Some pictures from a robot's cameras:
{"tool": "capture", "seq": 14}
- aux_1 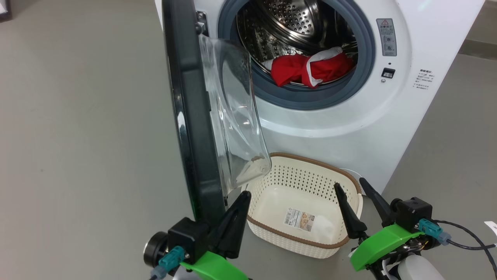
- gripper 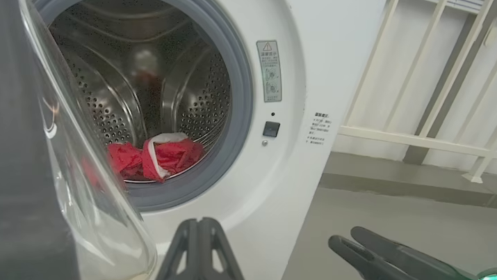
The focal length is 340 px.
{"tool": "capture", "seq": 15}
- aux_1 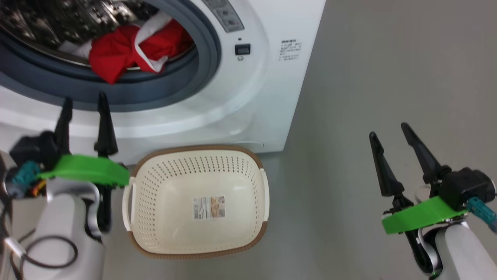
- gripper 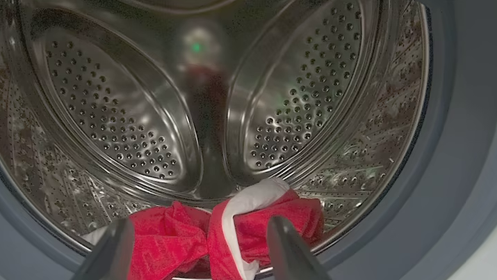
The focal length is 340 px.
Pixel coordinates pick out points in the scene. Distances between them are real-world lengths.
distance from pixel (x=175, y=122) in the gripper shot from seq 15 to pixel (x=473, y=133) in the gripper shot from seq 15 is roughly 41 cm
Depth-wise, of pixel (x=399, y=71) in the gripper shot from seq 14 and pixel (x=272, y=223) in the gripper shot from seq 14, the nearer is pixel (x=272, y=223) in the gripper shot from seq 14.
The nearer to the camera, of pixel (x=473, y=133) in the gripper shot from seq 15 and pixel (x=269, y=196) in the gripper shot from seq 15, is pixel (x=473, y=133) in the gripper shot from seq 15.
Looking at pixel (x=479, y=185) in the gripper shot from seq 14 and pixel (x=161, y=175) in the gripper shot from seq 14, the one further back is pixel (x=479, y=185) in the gripper shot from seq 14.
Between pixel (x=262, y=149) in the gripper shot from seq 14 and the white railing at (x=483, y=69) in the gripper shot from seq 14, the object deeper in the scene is the white railing at (x=483, y=69) in the gripper shot from seq 14.
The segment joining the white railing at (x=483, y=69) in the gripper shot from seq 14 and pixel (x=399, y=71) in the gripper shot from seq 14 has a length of 36 cm.
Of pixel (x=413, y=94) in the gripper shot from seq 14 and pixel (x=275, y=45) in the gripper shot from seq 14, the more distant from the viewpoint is pixel (x=413, y=94) in the gripper shot from seq 14.
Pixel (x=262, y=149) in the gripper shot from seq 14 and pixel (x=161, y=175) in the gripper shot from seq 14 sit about 18 cm from each other.
